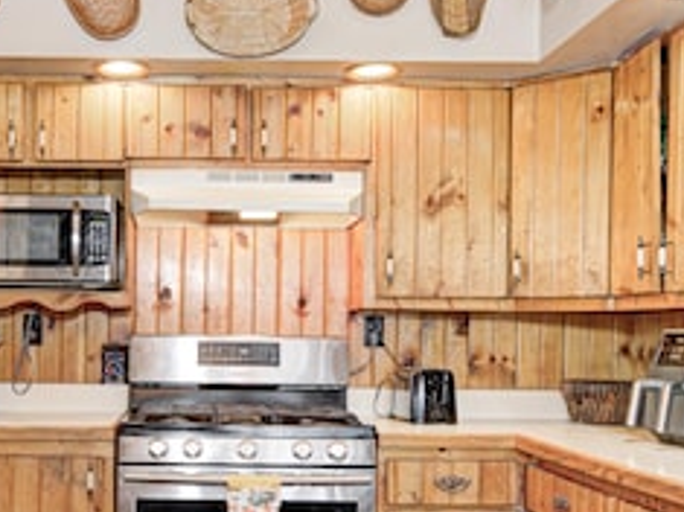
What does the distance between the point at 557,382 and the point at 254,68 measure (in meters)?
1.65

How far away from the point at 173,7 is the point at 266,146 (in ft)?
1.85

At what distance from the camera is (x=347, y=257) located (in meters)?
3.77

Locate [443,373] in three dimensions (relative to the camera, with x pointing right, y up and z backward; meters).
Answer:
(0.34, -0.42, -3.52)

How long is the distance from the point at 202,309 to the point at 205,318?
34 millimetres

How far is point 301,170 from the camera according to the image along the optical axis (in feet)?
11.5

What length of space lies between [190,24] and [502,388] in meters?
1.78

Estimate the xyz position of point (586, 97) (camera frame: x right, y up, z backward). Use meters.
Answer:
(0.81, 0.53, -3.60)

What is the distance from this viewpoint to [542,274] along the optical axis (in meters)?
3.58

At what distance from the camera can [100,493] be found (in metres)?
3.07

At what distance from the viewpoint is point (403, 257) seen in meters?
3.59

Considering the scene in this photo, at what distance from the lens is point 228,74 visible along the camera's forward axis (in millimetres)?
3485

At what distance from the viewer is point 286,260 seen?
3.73m

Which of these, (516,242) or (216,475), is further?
(516,242)

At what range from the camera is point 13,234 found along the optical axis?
3.37 meters

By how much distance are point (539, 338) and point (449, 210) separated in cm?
68

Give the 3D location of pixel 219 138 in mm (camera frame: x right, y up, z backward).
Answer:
(-436, 408, -3494)

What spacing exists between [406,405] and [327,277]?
56 centimetres

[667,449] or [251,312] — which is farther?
[251,312]

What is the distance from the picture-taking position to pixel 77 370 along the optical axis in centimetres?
363
